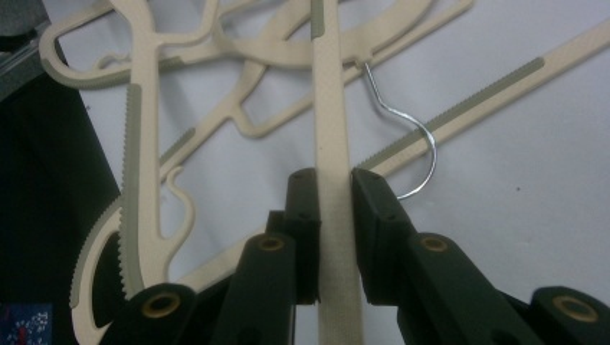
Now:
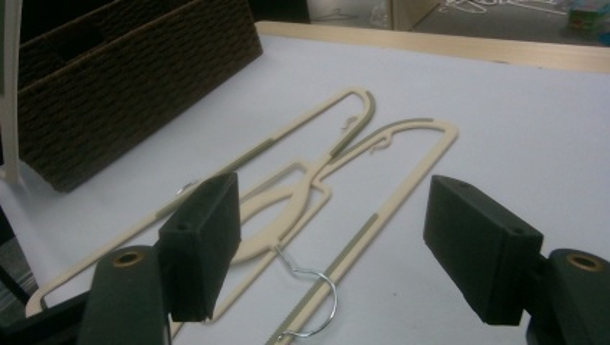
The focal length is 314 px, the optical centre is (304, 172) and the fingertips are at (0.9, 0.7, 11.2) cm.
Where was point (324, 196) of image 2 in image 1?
[461, 3]
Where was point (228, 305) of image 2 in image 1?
[278, 124]
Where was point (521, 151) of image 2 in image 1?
out of view
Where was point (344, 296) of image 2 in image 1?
[443, 166]
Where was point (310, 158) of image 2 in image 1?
out of view
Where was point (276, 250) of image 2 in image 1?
[363, 68]
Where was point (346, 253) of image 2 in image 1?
[465, 108]
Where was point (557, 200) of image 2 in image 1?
out of view
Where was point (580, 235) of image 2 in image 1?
out of view
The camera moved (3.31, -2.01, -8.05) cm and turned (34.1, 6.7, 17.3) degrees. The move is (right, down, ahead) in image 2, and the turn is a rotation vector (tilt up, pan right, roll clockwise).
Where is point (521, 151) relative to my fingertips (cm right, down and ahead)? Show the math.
In image 1: out of view, so can't triangulate
Depth by eye ≈ 27.6 cm
Right of the camera ≈ 19.3 cm
Down from the camera ≈ -1.8 cm
From the fingertips = (right, down, depth) - fingertips = (19.3, -1.8, 27.6) - (0.9, 0.7, 11.2) = (18.4, -2.5, 16.4) cm
Would closing now pinch that exact spot? no
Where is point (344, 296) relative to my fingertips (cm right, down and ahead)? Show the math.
In image 1: (443, 166)
Lens distortion: small
With the camera's turn undone = (443, 166) rotated by (-34.1, -6.7, -17.3) degrees = (438, 324)
Disparity in x = 438 - 344 = 94 px
Pixels from centre = 438 - 304 = 134 px
Depth = (focal length × move right - pixels from centre × move ahead) / disparity = (314 × 3.31 - 134 × (-8.05)) / 94 = (1039.34 - (-1078.7)) / 94 = 2118.04 / 94 = 22.5 cm
Right of the camera = (x - centre x) × depth / focal length = (344 - 304) × 22.5 / 314 = 2.9 cm
Down from the camera = (y - centre y) × depth / focal length = (296 - 172) × 22.5 / 314 = 8.9 cm
From the fingertips = (right, down, depth) - fingertips = (2.9, 8.9, 22.5) - (0.9, 0.7, 11.2) = (2.0, 8.2, 11.3) cm
Would closing now pinch that exact spot? no
